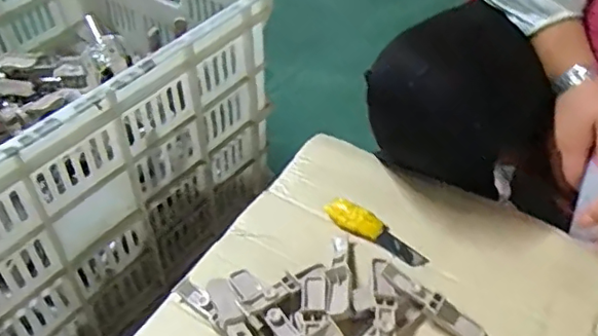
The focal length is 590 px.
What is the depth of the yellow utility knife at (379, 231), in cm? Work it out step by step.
Opposite edges: (325, 206), (428, 260)
Actual size across the line of sight: about 11.6 cm
Size in pixels = sqrt((428 - 325)^2 + (260 - 206)^2) = 116 px
Depth = focal length * actual size / size in pixels = 590 * 11.6 / 116 = 59.0 cm
